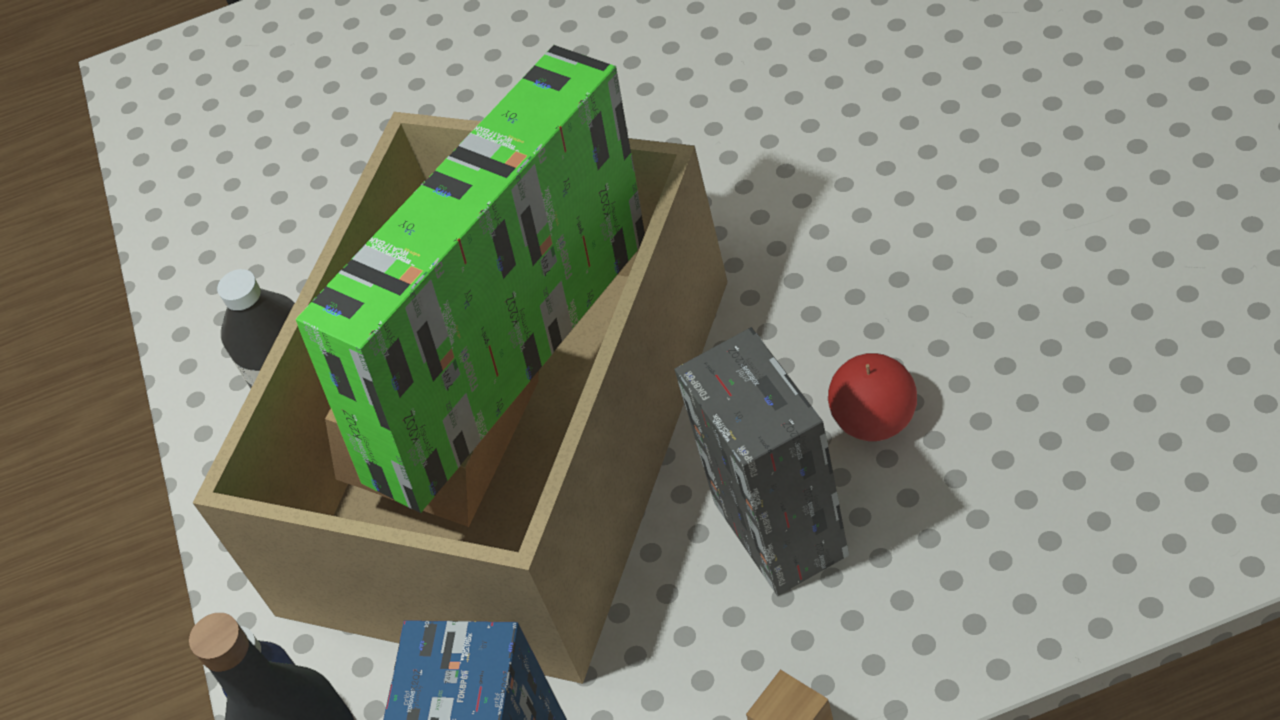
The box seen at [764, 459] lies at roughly 1.2 m from the camera.
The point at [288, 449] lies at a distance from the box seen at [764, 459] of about 0.4 m.
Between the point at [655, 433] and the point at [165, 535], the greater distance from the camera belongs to the point at [165, 535].
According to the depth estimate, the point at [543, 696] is 1.2 m from the camera.
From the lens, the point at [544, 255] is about 1.3 m away.
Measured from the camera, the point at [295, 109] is 1.8 m away.
